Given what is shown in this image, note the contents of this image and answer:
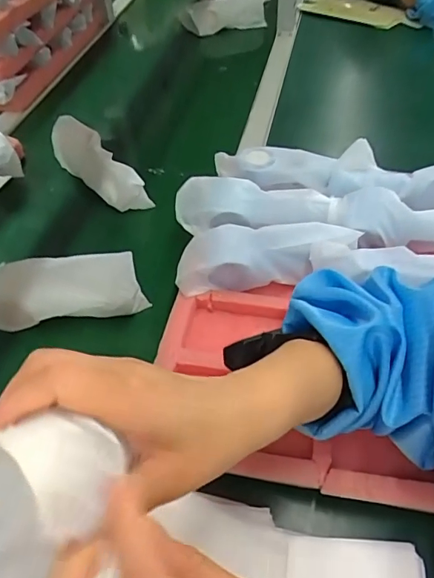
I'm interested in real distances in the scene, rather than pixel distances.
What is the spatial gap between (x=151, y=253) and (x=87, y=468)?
60.2 cm

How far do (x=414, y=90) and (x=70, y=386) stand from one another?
4.094ft

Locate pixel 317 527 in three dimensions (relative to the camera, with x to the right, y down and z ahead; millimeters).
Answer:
(85, 200, 394)

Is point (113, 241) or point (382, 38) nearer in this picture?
point (113, 241)

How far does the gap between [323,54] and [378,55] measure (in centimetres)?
15.3

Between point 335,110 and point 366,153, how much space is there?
2.068 ft

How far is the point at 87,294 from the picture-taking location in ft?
1.64

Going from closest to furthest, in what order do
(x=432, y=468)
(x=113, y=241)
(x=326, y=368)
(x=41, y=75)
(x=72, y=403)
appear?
(x=72, y=403) → (x=326, y=368) → (x=432, y=468) → (x=113, y=241) → (x=41, y=75)

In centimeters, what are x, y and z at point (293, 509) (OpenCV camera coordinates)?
(6.6, 19.1, 40.8)

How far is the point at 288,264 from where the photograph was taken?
503 mm

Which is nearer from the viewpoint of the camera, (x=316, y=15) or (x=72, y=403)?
(x=72, y=403)

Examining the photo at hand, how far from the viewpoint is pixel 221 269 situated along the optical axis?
49.3 cm

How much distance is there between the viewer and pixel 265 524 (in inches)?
14.55

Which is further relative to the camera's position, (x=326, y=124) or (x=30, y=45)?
(x=326, y=124)

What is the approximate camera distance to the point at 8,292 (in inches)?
19.55

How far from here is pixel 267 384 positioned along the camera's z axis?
300 millimetres

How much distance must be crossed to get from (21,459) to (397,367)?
0.842 ft

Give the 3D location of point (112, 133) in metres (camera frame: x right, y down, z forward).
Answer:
(-0.264, -0.394, 1.160)

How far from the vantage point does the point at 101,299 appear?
504 mm

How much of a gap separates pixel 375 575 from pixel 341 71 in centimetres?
103.9

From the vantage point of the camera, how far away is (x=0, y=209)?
0.68 meters

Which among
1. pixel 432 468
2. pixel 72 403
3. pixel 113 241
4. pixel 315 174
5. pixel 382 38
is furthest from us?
pixel 382 38

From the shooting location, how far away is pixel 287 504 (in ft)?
1.35
